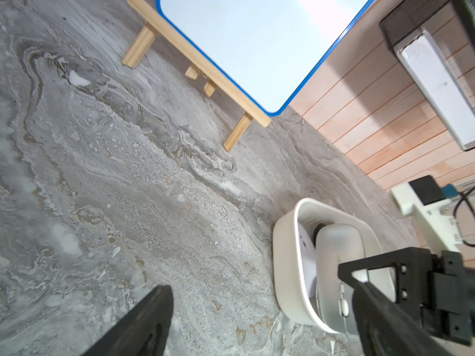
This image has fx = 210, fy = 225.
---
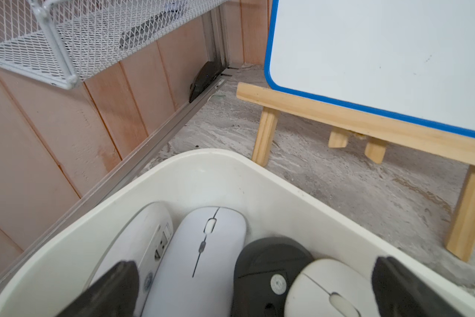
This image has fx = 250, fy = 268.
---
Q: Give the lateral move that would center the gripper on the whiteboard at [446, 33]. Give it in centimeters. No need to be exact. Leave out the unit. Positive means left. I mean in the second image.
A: -12
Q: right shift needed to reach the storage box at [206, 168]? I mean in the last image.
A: No
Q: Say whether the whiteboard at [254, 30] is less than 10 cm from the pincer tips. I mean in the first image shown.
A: No
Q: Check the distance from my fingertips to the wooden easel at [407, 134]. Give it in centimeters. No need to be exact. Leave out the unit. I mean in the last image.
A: 13
